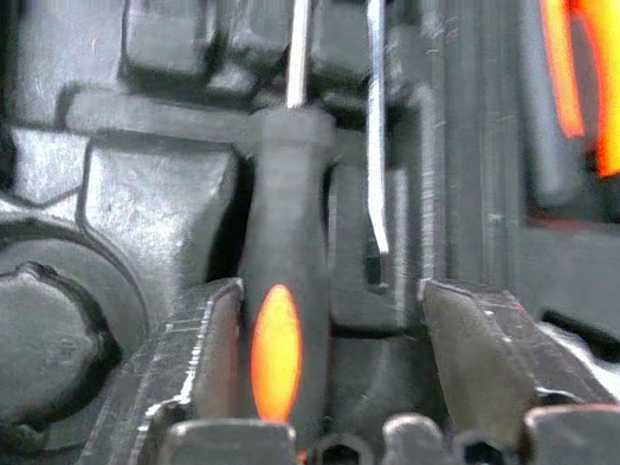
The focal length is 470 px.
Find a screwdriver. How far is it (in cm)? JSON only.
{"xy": [279, 321], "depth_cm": 9.6}
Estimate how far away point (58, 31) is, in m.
0.119
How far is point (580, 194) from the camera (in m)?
0.128
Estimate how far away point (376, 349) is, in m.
0.115
